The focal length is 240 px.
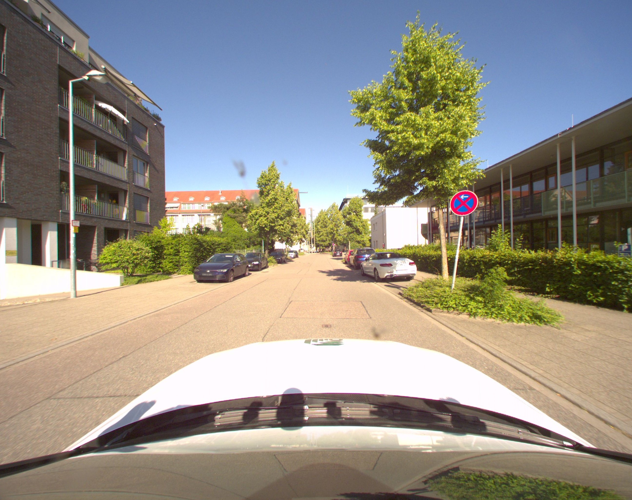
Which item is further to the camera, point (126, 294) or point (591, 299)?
point (126, 294)

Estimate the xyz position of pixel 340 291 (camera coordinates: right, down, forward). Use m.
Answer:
(0.75, 1.59, 8.97)

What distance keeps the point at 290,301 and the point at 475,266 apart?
7900 millimetres

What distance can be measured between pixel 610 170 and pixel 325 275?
16942 mm

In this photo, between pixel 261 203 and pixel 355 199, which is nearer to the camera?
pixel 261 203

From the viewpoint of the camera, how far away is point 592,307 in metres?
5.33

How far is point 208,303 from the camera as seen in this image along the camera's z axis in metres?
7.32

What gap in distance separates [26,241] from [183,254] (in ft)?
24.8

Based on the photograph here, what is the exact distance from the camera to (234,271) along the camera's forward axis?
1252cm

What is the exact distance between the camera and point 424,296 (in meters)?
6.28

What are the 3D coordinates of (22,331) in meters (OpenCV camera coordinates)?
(-6.00, 1.64, 4.77)

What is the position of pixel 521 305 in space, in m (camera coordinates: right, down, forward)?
(4.06, 1.13, 4.77)

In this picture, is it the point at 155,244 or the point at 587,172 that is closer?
the point at 155,244

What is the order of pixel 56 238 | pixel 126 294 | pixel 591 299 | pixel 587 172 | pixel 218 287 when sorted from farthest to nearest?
1. pixel 587 172
2. pixel 56 238
3. pixel 218 287
4. pixel 126 294
5. pixel 591 299

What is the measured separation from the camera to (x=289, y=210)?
922 inches

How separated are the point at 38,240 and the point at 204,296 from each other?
1564cm

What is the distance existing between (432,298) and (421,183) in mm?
2987

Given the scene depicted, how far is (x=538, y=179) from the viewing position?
1864 cm

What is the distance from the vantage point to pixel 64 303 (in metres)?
7.17

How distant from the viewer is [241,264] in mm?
13471

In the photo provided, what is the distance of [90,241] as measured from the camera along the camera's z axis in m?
15.2

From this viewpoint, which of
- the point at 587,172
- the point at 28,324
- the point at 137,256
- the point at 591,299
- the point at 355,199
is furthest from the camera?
the point at 355,199

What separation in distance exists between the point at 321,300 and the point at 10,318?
296 inches
